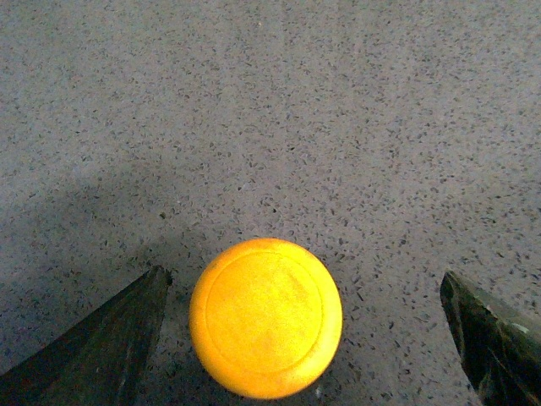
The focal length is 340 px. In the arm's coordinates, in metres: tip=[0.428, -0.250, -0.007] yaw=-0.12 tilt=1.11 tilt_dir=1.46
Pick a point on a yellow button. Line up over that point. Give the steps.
Yellow button: at (266, 318)
Where the gripper would land: (299, 279)
Error right in the image ≈ -0.010 m
Error up in the image ≈ -0.017 m
Image right, in the arm's axes = (cos(yaw), sin(yaw)) = (cos(-0.12), sin(-0.12)) = (0.993, -0.120)
Image up, in the arm's axes = (-sin(yaw), cos(yaw)) = (0.120, 0.993)
Move = error right × image right + error up × image up = -0.010 × (0.993, -0.120) + (-0.017) × (0.120, 0.993) = (-0.012, -0.016) m
Target = tip + move = (0.428, -0.250) + (-0.012, -0.016) = (0.416, -0.266) m
Distance to move = √((-0.012)² + (-0.016)²) = 0.02000 m
Lined up already (within 0.02 m)? 0.02000 ≥ 0.02, so no
